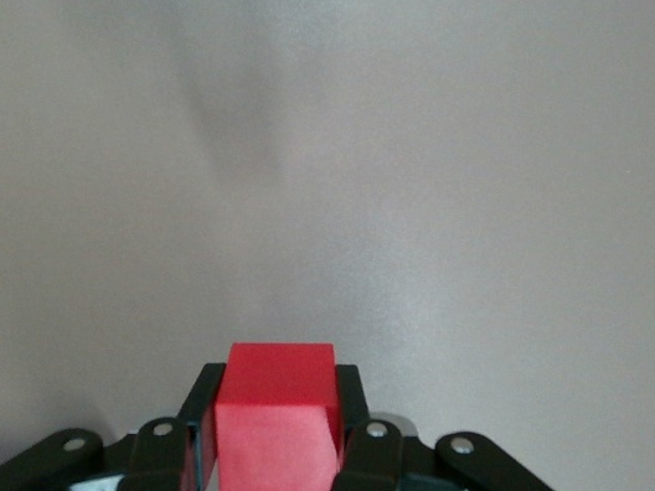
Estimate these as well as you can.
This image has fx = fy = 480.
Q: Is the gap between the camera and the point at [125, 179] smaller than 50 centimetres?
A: yes
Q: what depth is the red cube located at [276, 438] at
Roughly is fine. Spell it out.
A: fourteen centimetres
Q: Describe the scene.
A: A black gripper at the bottom of the view has a red block between its fingers. Behind it is a plain, smooth grey surface with soft shadows and a faint sheen. Nothing else is on the surface.
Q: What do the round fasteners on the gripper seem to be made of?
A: Silvery metal.
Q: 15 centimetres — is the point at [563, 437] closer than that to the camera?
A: no
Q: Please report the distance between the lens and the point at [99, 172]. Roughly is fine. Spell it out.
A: twenty-seven centimetres
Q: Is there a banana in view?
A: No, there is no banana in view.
